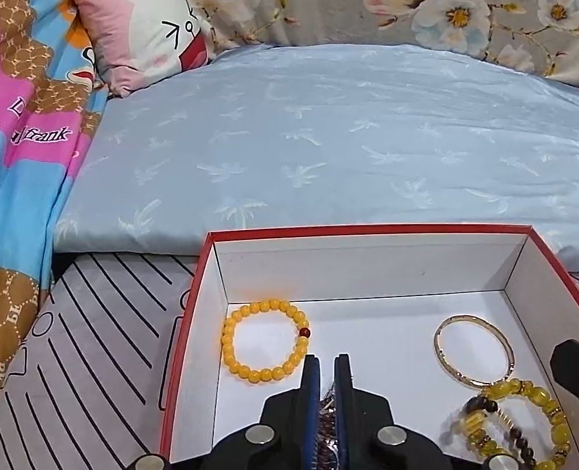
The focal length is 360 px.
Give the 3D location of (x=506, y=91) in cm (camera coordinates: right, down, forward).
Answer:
(50.3, -36.0, 69.7)

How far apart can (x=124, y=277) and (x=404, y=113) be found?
0.434 m

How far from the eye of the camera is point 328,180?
330 mm

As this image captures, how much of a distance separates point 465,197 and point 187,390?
0.934ft

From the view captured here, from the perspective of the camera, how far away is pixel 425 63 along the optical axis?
0.794 m

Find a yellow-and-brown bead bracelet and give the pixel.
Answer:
[508,426]

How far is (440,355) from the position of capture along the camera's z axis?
212mm

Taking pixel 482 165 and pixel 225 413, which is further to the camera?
pixel 482 165

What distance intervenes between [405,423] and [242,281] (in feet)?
0.463

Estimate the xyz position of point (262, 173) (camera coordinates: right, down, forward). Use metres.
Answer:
(-0.027, -0.059, 0.343)

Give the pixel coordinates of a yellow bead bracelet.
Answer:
(263,340)

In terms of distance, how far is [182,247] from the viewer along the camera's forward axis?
28.5cm

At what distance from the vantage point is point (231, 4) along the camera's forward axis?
83.6cm

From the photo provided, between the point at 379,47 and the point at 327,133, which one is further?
the point at 379,47

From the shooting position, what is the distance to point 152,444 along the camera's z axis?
0.172 metres

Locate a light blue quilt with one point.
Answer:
[384,148]

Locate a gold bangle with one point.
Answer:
(474, 348)

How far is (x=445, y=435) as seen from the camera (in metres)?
0.166

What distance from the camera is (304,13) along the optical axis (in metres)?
0.845

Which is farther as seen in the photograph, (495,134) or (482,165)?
(495,134)

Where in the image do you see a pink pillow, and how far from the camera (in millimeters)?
[139, 27], 632 millimeters

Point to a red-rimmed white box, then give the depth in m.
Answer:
(367, 236), 0.226 m

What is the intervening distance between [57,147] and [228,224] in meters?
0.271
